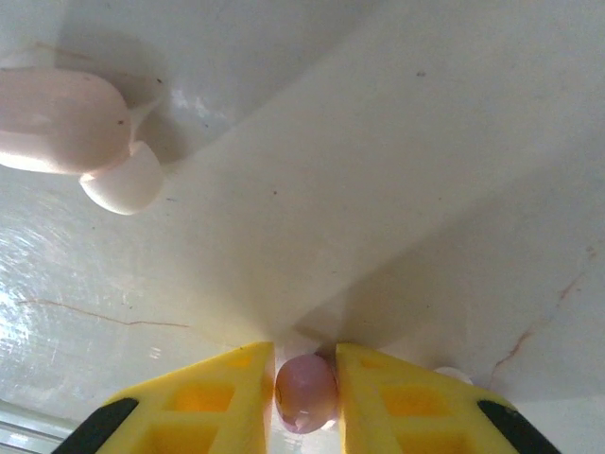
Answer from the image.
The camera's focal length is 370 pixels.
Could you figure out which of the small pinkish earbud seen at column 305, row 392 and the white earbud seen at column 66, row 121 is farther away?
The small pinkish earbud
Which is nearer to us in this shot, pixel column 409, row 108 or pixel column 302, row 396?
Pixel column 409, row 108
Pixel column 137, row 345 — depth?
10.3 cm
How far does the camera sit from pixel column 588, row 243?
6.3 cm
Could you estimate how far pixel column 188, row 167 is from the camera?
6.4 cm
Let me check the distance from pixel column 141, row 216 to the white earbud seen at column 66, row 121.
2.6 cm
Distance of pixel column 378, row 366 from the lens?
7.7 cm
